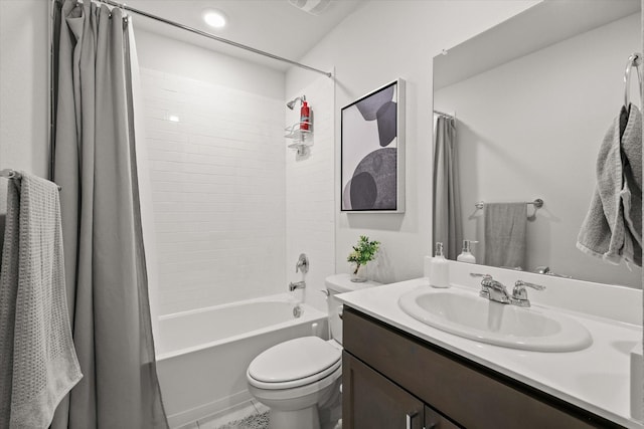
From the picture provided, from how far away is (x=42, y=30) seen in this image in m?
1.09

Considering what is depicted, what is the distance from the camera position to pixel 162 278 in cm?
218

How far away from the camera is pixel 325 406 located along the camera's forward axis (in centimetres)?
159

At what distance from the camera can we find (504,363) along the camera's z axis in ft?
1.99

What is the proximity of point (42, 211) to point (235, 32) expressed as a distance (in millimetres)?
1973

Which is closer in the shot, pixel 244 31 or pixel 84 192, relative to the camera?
pixel 84 192

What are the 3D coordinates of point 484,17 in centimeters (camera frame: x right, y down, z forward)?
(68, -83, 116)

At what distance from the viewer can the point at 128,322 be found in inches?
50.3

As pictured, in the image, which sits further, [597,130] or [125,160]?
[125,160]

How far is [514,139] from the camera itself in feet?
3.53

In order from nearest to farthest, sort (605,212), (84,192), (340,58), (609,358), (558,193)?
(609,358)
(605,212)
(558,193)
(84,192)
(340,58)

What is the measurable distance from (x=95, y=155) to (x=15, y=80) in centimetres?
51

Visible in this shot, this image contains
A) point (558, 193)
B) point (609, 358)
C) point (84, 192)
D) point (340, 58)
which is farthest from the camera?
point (340, 58)

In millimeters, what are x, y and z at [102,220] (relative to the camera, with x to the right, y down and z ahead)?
(-1002, 28, 1260)

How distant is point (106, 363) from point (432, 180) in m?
1.74

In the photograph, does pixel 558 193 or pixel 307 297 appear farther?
pixel 307 297

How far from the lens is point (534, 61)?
101 centimetres

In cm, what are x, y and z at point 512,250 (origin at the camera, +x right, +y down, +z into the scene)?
(74, 14, 108)

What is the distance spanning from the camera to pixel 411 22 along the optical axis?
1475 millimetres

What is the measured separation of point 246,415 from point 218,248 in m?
1.25

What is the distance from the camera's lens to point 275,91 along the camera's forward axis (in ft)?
8.74

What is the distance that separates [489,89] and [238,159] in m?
1.98

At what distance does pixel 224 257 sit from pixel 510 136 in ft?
7.21
